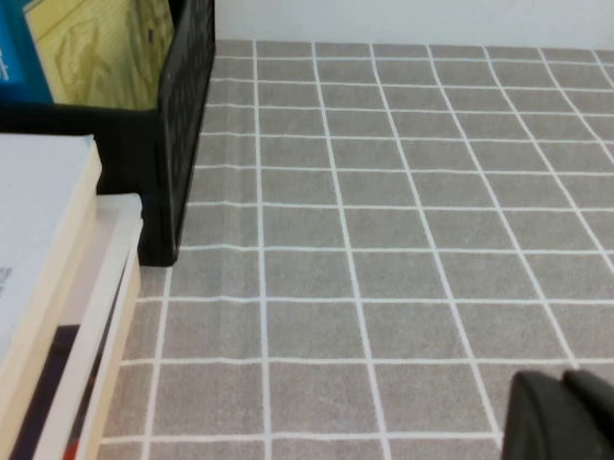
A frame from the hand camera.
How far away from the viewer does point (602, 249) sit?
Roughly 402 millimetres.
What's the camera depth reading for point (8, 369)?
Roughly 203 millimetres.
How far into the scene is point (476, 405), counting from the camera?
Roughly 306 millimetres.
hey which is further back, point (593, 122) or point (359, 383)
Point (593, 122).
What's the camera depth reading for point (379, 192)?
Roughly 426 millimetres.
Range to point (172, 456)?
Roughly 271 millimetres.
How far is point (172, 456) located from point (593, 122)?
Roughly 406 millimetres.
